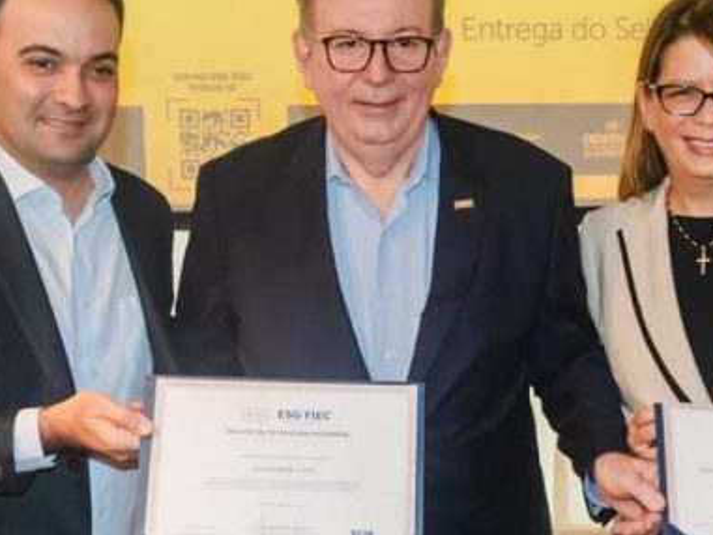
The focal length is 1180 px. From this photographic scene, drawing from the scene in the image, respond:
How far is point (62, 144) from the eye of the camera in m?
2.19

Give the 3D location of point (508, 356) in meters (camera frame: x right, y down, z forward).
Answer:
(0.29, 0.17, 2.29)

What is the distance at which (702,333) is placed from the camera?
7.26 feet

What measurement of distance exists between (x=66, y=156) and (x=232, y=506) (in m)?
0.73

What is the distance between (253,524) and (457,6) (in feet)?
10.9

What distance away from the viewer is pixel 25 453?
1964mm

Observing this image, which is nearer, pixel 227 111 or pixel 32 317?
pixel 32 317

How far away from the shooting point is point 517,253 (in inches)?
90.3

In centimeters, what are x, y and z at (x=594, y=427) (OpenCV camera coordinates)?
(45, 30, 225)

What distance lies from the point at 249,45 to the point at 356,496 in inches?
126

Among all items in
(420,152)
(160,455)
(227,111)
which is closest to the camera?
(160,455)

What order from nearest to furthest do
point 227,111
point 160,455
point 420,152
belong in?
point 160,455 → point 420,152 → point 227,111

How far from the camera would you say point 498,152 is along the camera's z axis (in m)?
2.37

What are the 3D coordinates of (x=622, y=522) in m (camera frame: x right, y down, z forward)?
(0.46, 0.45, 2.07)

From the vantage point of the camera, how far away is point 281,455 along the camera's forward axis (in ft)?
6.46

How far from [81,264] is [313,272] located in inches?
17.5

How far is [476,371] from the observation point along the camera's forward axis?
224 cm

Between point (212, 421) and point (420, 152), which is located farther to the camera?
point (420, 152)

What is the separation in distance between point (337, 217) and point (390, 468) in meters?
0.57

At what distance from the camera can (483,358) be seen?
7.37ft

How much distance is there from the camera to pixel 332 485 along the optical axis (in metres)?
1.95

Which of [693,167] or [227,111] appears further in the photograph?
[227,111]

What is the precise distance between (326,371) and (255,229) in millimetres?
317
